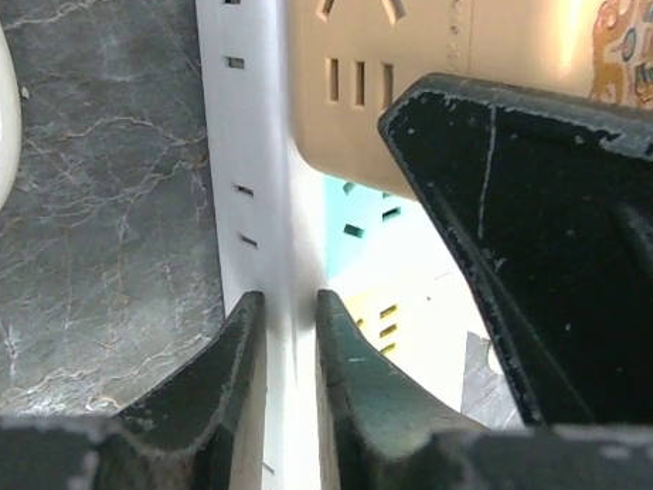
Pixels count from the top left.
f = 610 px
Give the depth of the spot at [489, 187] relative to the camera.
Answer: That's 8.3 centimeters.
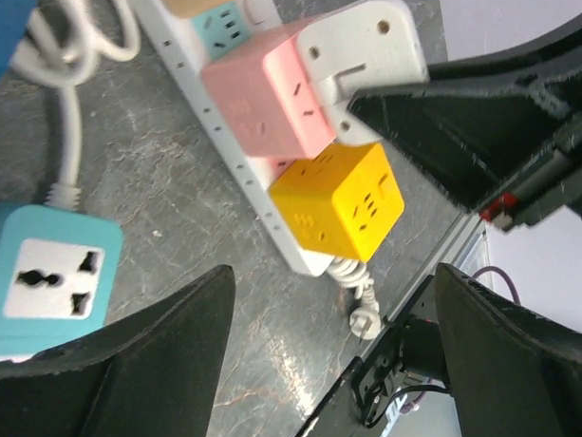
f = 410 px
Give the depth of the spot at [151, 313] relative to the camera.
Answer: That's 10.1 centimeters.
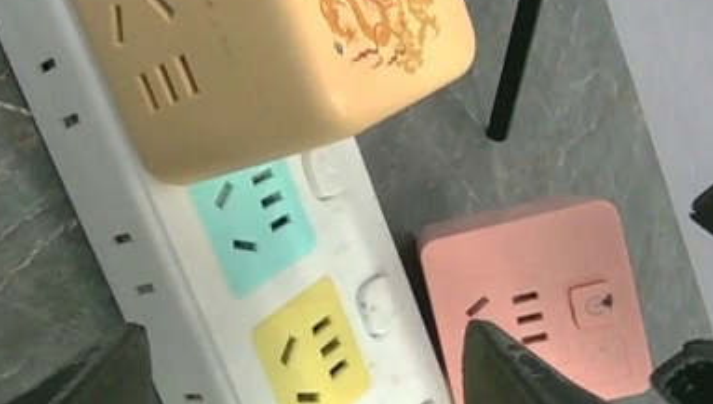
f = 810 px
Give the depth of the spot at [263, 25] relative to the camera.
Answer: That's 13.7 centimeters.
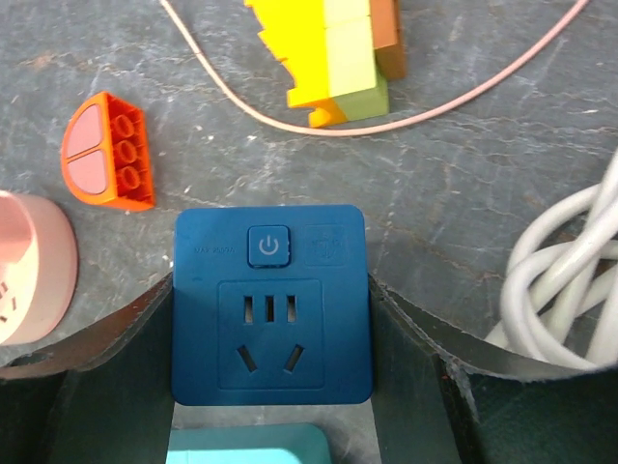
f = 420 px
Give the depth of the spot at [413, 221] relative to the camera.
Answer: That's 19.1 centimeters.
